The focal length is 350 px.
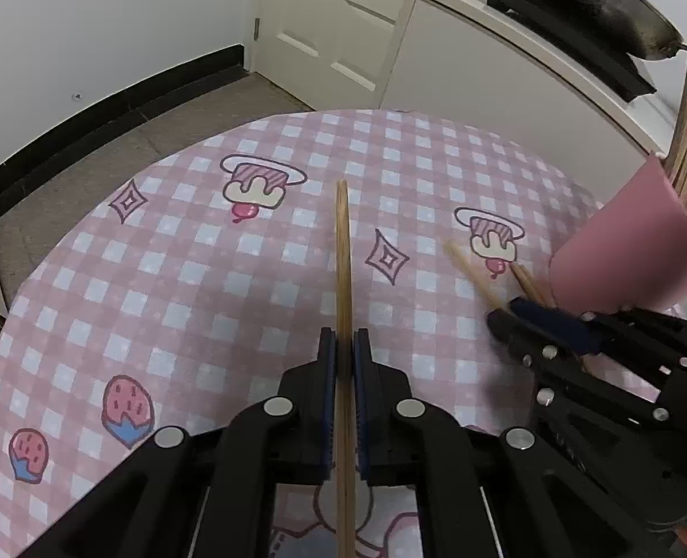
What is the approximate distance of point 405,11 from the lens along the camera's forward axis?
1.241ft

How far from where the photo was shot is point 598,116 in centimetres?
30.1

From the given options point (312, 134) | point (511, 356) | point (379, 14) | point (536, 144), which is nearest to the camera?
point (511, 356)

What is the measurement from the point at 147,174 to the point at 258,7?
143.6cm

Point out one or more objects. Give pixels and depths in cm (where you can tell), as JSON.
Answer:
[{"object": "pink cup", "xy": [623, 248], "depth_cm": 14.7}, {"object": "pink checked tablecloth", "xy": [205, 265], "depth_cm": 16.8}, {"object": "wok", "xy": [600, 8], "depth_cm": 27.4}, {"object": "white counter", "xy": [514, 54], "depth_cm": 32.5}, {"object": "wooden chopstick", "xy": [344, 265]}]

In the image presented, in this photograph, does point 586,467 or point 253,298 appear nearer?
point 586,467

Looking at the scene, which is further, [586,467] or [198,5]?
[198,5]

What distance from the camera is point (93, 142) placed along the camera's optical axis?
1.039 metres

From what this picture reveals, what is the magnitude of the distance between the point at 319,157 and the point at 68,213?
44.19 inches

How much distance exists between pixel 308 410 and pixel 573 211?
10.98 inches

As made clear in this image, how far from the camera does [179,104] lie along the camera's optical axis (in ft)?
3.979

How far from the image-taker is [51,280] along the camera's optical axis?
14.2 centimetres

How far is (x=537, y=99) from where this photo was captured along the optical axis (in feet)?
1.129

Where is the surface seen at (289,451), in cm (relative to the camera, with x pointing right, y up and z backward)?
(-1.2, -3.9, -7.2)

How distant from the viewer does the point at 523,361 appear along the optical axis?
0.153 meters

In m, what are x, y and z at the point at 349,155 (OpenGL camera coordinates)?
(0.004, 0.081, -0.225)

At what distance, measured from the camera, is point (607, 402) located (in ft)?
0.332

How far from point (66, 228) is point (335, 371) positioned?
1.177 metres
